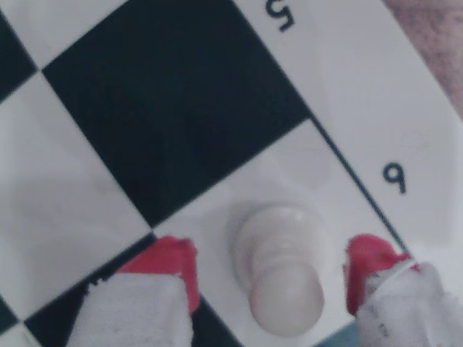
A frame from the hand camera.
Prompt: How far is the small cream-white plastic pawn from me, looking through this camera? Give it in millimetres.
Response: Depth: 100 mm.

Prompt: What gripper opening do I need for the small cream-white plastic pawn? Give it in millimetres.
Response: Approximately 18 mm.

